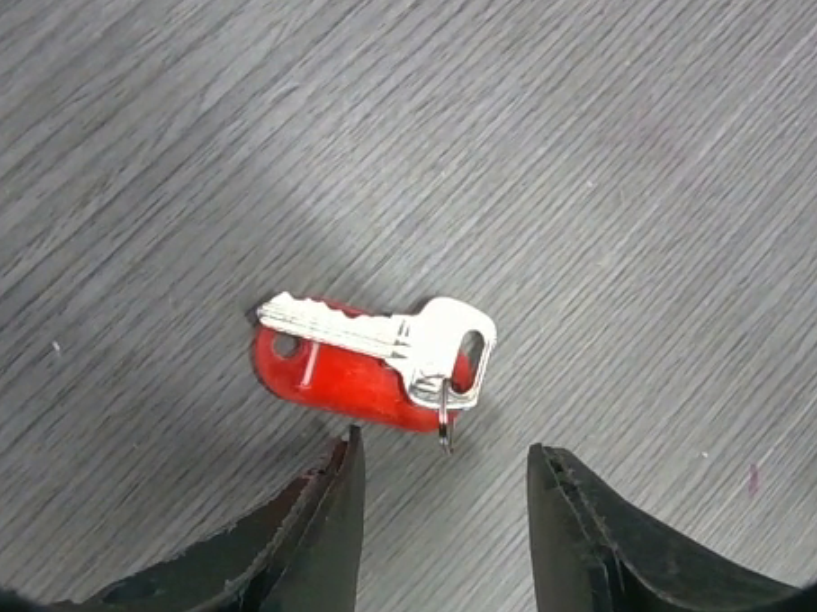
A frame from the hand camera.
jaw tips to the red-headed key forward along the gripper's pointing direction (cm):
2
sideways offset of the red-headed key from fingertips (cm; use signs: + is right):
-1
